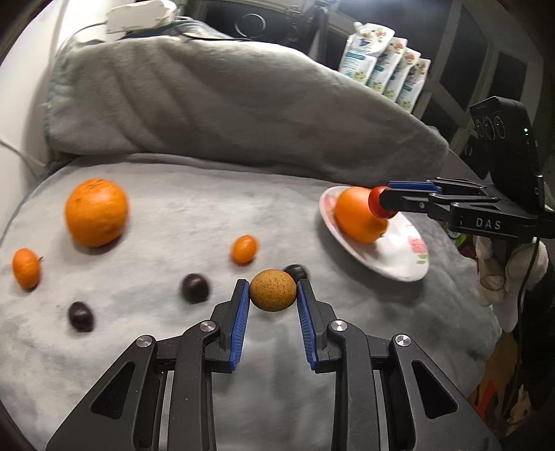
- Looking through the camera, how would the small tan round fruit near x=273, y=290 have to move, left/right, up/down and forward/back, to end up at the grey pillow near x=225, y=101?
- 0.063 metres to the left / 0.202 metres up / 0.130 metres forward
- Is the small tan round fruit near x=273, y=290 too wide to fit between the fingers when they open to 0.01 metres? Reply YES or NO.
- YES
